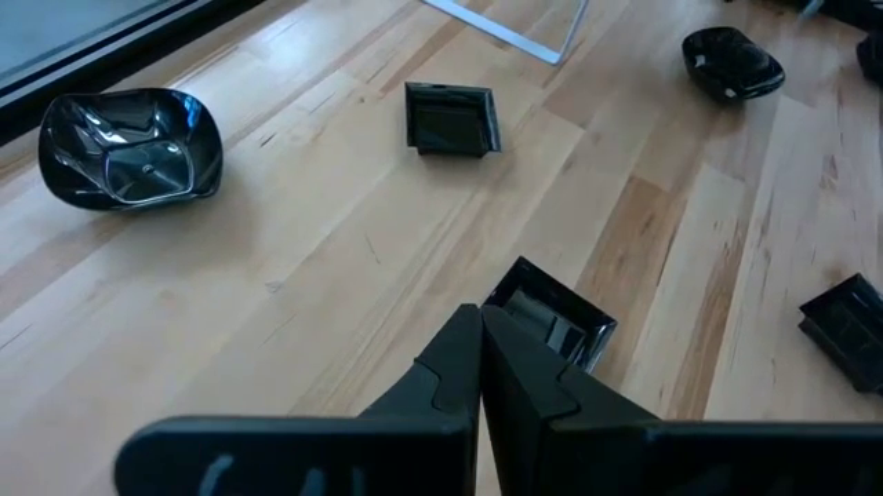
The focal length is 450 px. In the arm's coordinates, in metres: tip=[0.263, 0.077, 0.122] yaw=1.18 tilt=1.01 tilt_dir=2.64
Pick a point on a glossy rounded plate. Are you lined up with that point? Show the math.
Glossy rounded plate: at (130, 142)
Going straight down, the gripper lands at: (425, 449)
Gap right in the picture ≈ -0.173 m
Gap up in the picture ≈ 0.147 m
Picture right, in the arm's axes = (cos(yaw), sin(yaw)) = (cos(1.18), sin(1.18)) = (0.381, 0.925)
Picture up, in the arm's axes = (-sin(yaw), cos(yaw)) = (-0.925, 0.381)
Move = gap right × picture right + gap up × picture up = -0.173 × (0.381, 0.925) + 0.147 × (-0.925, 0.381) = (-0.202, -0.104) m
Target = tip + move = (0.263, 0.077) + (-0.202, -0.104) = (0.061, -0.027) m
Length of the move = √((-0.202)² + (-0.104)²) = 0.227 m
Lined up (within 0.02 m)? 0.227 ≥ 0.02, so no
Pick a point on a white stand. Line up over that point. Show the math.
White stand: at (507, 33)
Going straight down, the gripper lands at: (425, 449)
Gap right in the picture ≈ 0.060 m
Gap up in the picture ≈ 0.334 m
Picture right, in the arm's axes = (cos(yaw), sin(yaw)) = (cos(1.18), sin(1.18)) = (0.381, 0.925)
Picture up, in the arm's axes = (-sin(yaw), cos(yaw)) = (-0.925, 0.381)
Move = gap right × picture right + gap up × picture up = 0.060 × (0.381, 0.925) + 0.334 × (-0.925, 0.381) = (-0.286, 0.183) m
Target = tip + move = (0.263, 0.077) + (-0.286, 0.183) = (-0.023, 0.260) m
Length of the move = √((-0.286)² + 0.183²) = 0.340 m
Lined up already (within 0.02 m)? 0.340 ≥ 0.02, so no
